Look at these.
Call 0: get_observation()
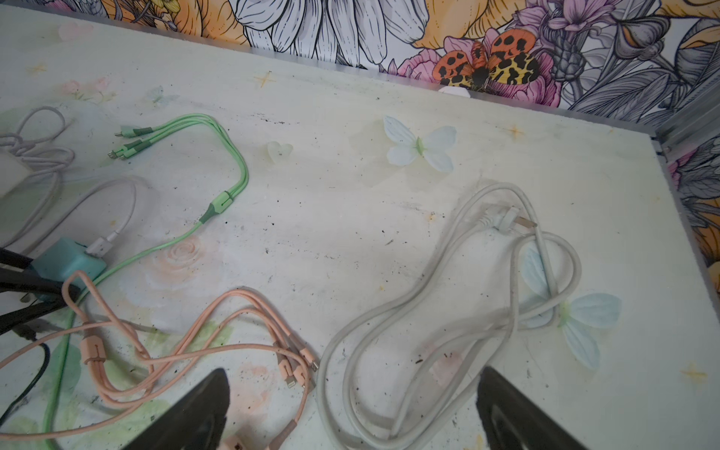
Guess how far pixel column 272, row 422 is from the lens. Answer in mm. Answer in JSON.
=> {"result_mm": 209}
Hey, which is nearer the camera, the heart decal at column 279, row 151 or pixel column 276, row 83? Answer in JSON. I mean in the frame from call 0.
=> {"result": "heart decal at column 279, row 151"}
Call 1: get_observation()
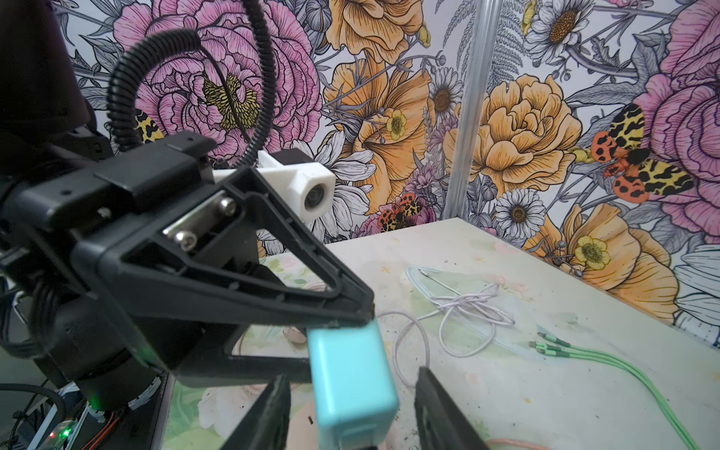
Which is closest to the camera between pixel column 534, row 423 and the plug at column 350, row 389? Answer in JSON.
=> {"result": "plug at column 350, row 389"}
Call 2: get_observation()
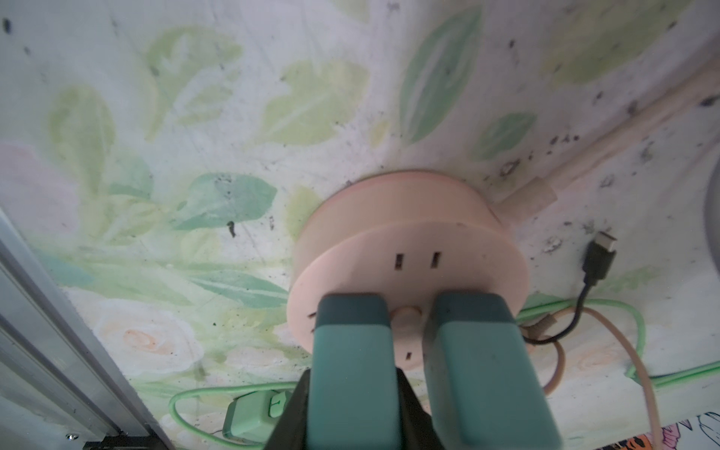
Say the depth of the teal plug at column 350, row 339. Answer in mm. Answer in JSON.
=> {"result_mm": 79}
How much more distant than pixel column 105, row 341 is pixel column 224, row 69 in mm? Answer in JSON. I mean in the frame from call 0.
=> {"result_mm": 160}
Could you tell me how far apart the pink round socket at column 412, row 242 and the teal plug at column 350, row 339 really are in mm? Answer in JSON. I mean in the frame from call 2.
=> {"result_mm": 35}
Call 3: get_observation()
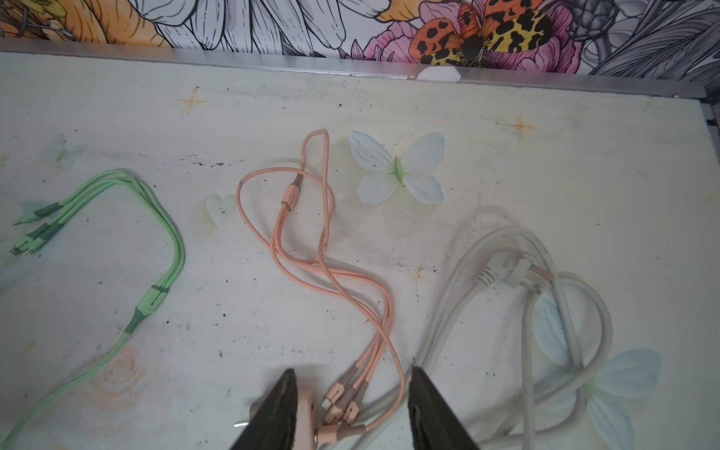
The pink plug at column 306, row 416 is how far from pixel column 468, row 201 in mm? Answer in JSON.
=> {"result_mm": 233}
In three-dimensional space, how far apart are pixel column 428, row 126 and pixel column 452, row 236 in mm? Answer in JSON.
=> {"result_mm": 121}
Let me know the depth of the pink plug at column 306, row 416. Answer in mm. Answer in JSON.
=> {"result_mm": 194}
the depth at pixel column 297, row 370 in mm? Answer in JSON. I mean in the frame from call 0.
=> {"result_mm": 218}
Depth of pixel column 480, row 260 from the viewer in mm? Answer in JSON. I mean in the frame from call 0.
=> {"result_mm": 275}
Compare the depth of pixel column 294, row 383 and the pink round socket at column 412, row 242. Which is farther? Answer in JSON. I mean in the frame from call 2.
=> {"result": "pixel column 294, row 383"}
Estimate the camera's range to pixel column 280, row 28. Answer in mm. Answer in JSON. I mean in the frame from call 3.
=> {"result_mm": 307}
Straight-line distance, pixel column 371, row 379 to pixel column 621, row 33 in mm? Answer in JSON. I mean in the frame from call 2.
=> {"result_mm": 119}
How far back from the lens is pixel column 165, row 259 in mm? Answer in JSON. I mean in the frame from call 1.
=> {"result_mm": 81}
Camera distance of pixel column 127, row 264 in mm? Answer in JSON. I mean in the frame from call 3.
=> {"result_mm": 246}
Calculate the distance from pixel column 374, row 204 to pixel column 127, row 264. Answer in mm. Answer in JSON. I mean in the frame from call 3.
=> {"result_mm": 248}
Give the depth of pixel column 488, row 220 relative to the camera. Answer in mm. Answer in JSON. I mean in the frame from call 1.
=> {"result_mm": 729}
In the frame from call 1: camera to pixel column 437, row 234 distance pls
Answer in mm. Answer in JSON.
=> {"result_mm": 670}
